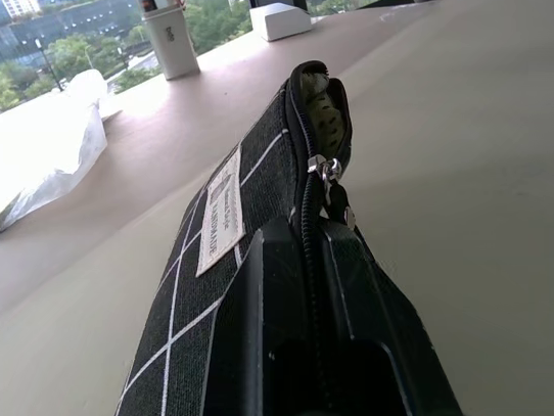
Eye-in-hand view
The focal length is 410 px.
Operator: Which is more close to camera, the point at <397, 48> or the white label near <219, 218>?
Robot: the white label near <219, 218>
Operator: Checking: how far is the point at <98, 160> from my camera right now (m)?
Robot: 0.359 meters
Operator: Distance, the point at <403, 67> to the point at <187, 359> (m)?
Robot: 0.332 meters
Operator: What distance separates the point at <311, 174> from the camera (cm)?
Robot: 10.8 centimeters
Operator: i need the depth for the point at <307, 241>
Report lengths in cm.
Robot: 8.5 centimeters
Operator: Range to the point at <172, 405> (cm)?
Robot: 10.1 centimeters
